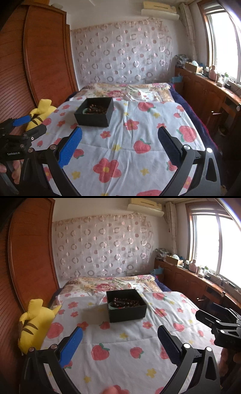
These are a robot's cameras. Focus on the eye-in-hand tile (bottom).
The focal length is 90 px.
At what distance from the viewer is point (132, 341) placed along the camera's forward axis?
24.5 cm

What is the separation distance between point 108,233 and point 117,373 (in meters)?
2.174

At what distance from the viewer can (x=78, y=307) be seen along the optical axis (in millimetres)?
379

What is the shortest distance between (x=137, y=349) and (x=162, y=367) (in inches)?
3.40

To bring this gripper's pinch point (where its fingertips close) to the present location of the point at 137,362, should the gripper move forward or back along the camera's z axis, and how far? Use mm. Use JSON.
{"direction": "forward", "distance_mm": 58}

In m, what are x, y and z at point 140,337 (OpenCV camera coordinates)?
(0.060, 0.109, 0.257)

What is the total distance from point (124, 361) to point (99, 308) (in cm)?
23.7

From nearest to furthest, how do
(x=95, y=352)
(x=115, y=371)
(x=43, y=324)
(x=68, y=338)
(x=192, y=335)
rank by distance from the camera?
1. (x=68, y=338)
2. (x=115, y=371)
3. (x=95, y=352)
4. (x=192, y=335)
5. (x=43, y=324)

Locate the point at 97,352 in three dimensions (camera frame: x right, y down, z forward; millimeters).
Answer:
(-60, 138, 212)

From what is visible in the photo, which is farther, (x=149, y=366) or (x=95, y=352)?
(x=95, y=352)

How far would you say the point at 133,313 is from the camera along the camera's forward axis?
0.301 metres

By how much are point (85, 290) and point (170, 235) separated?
2.225 m

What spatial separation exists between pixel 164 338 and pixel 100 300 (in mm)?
366

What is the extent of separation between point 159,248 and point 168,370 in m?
2.469

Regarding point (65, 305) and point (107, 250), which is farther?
point (107, 250)

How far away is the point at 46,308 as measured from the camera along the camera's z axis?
0.515 m

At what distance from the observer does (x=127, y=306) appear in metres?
0.341

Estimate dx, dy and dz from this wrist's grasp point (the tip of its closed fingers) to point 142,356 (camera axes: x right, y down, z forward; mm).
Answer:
(57, 108, 74)

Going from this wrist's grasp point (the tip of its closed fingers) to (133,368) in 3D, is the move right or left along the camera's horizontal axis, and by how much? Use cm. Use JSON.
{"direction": "right", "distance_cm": 3.2}

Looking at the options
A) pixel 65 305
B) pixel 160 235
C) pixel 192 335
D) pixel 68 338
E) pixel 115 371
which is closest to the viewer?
pixel 68 338

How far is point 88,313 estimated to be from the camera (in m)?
0.348

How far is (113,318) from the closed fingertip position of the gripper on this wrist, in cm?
17.0

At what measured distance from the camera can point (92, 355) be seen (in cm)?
20.3

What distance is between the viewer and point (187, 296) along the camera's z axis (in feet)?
4.219

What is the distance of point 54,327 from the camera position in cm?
27.2

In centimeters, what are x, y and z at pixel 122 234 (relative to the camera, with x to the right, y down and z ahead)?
(5.1, -145.4, 166.1)

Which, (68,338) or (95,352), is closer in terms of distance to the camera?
(68,338)
